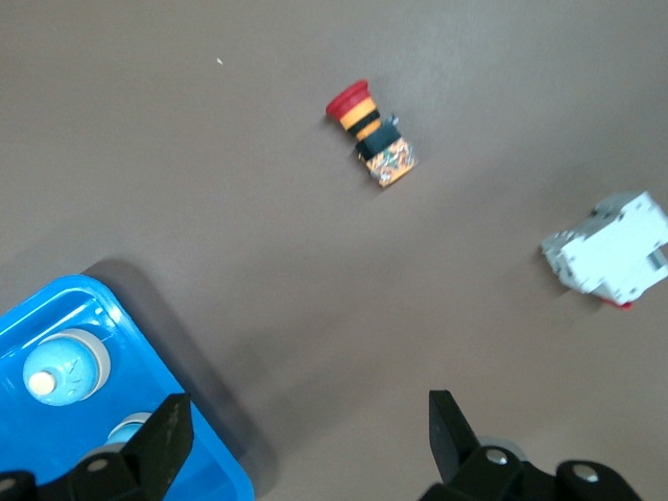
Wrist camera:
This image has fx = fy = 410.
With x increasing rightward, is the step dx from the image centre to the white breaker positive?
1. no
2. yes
2. yes
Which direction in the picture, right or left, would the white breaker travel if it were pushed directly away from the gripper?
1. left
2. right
2. right
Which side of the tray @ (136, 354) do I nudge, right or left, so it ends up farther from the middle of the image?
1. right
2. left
1. right
